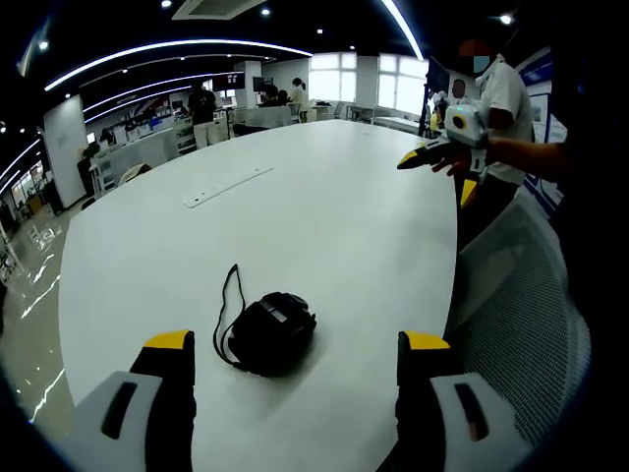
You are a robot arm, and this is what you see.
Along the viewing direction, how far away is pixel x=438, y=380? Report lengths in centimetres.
It's 5.6 centimetres away.
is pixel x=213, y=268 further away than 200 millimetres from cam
yes
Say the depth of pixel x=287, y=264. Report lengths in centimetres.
The camera is 32.7 centimetres from pixel x=287, y=264.
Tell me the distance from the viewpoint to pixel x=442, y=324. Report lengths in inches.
That's 9.0 inches.
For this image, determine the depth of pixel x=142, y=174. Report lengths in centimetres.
Estimated at 74.2 centimetres.
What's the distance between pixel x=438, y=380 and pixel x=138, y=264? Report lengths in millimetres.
approx 458 millimetres
